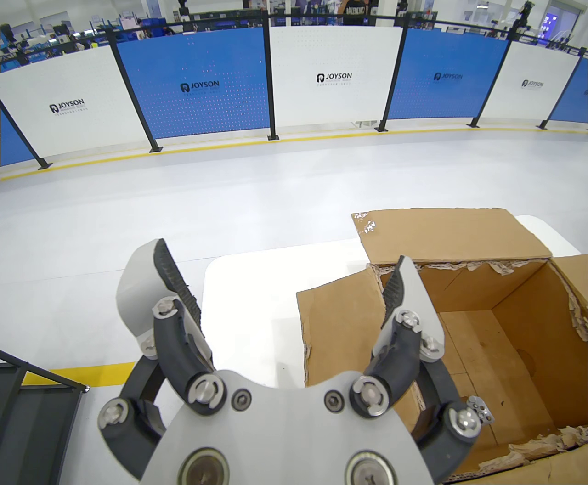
viewer distance to the box at (496, 295) - 0.38 m
the surface at (296, 352) depth - 0.38 m
direct distance the box at (496, 295)–the surface at (213, 177) - 2.20 m
